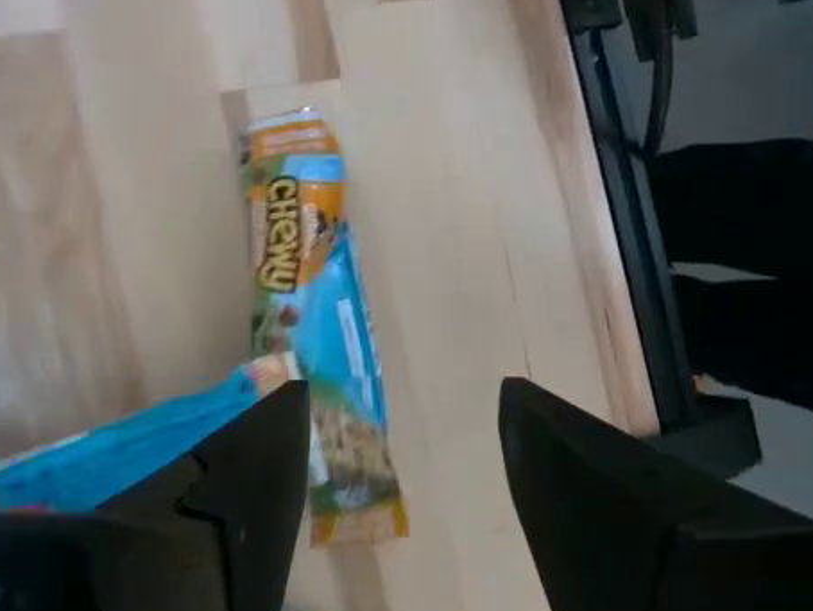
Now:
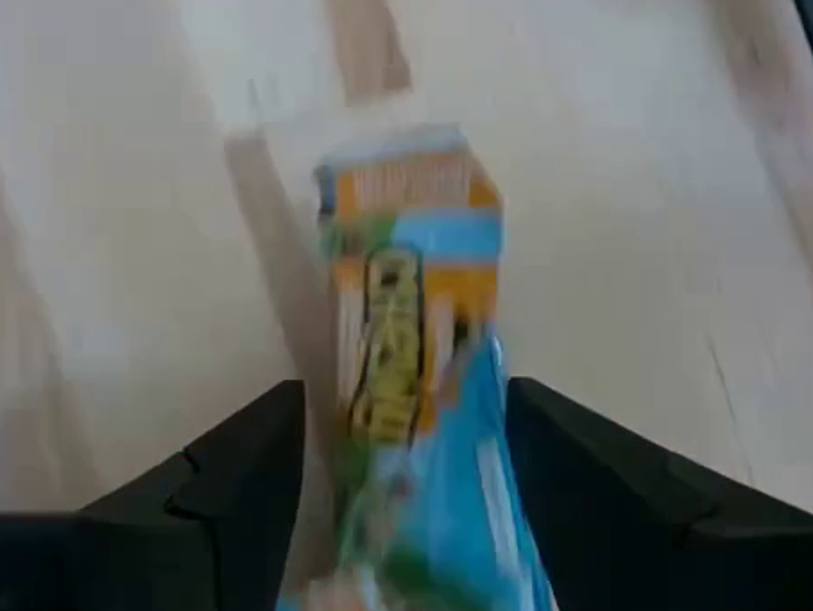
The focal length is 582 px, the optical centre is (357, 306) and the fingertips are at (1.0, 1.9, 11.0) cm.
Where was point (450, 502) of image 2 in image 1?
[322, 331]
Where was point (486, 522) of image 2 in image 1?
[343, 343]
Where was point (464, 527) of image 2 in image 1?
[330, 346]
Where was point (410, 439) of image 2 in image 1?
[293, 288]
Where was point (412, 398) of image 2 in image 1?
[293, 263]
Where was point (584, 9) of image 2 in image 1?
[450, 46]
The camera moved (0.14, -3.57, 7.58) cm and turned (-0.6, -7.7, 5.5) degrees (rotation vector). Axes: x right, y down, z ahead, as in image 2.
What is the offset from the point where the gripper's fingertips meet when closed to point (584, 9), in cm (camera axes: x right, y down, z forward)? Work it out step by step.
Same point in image 1: (450, 46)
Lens distortion: small
Without the rotation = (450, 46) rotated by (0.6, 7.7, -5.5) degrees = (506, 19)
Disparity in x = 506 − 584 = -78 px
Pixels from centre = 506 − 357 = 149 px
Depth = (focal length × move right − pixels from centre × move ahead) ÷ disparity = (582 × 0.14 − 149 × 7.58) ÷ (-78) = (81.48 − 1129.42) ÷ (-78) = -1047.94 ÷ (-78) = 13.4 cm
Right of the camera = (x − centre x) × depth ÷ focal length = (584 − 357) × 13.4 ÷ 582 = 5.2 cm
Down from the camera = (y − centre y) × depth ÷ focal length = (9 − 306) × 13.4 ÷ 582 = -6.8 cm
Offset = (right, down, depth) − fingertips = (5.2, -6.8, 13.4) − (1.0, 1.9, 11.0) = (4.2, -8.7, 2.4) cm
Between the fingers? no
